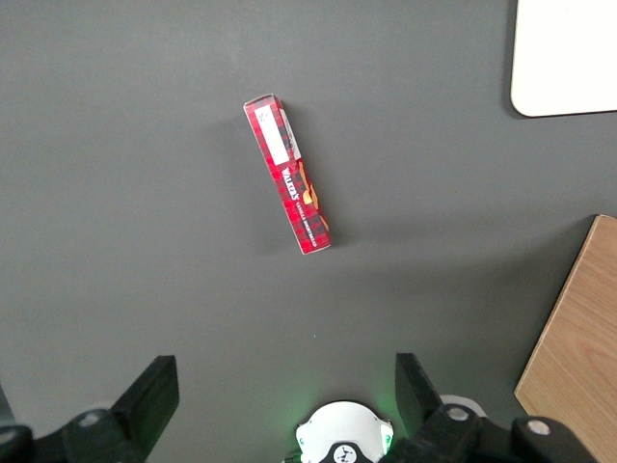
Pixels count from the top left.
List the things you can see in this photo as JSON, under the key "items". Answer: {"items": ["red plaid cookie box", "white flat object with a rounded corner", "light wooden board", "black gripper fingers", "white rounded device with green lights", "grey surface"]}
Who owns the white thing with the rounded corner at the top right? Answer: Can't tell from the photo
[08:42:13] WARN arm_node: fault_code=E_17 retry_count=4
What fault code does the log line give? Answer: E_17
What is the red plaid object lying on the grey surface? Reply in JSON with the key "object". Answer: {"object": "cookie box"}
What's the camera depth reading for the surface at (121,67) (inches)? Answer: 21.9 in
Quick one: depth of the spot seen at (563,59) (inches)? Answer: 20.5 in
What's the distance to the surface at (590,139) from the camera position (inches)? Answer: 21.8 in
